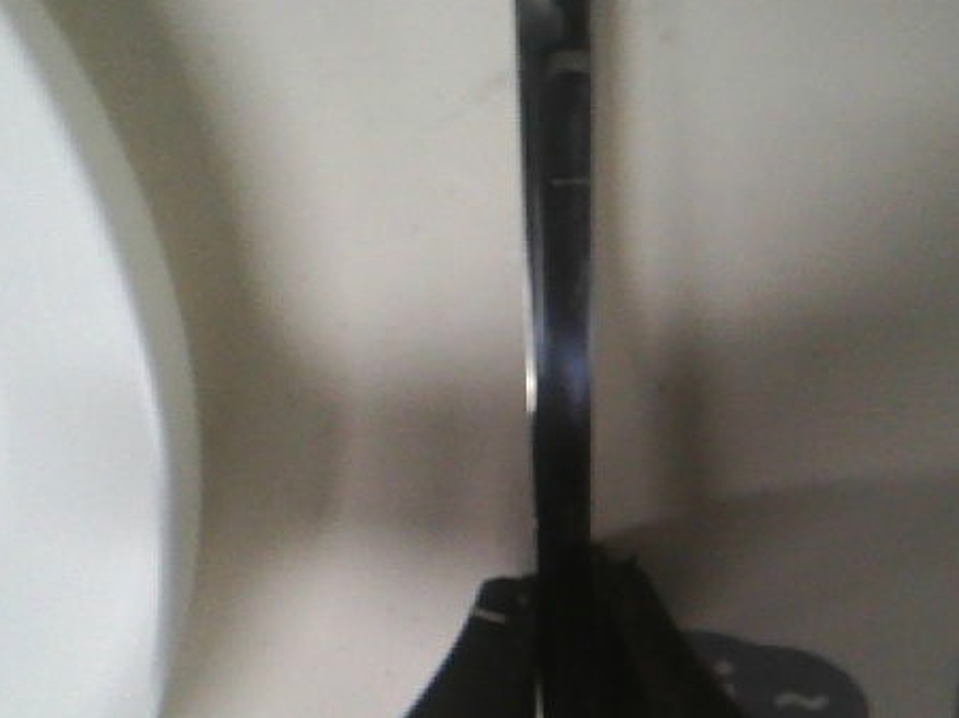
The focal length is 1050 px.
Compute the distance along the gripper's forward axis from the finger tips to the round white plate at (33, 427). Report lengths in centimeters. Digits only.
2.4
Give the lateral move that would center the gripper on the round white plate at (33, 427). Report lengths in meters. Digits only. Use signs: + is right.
-0.068
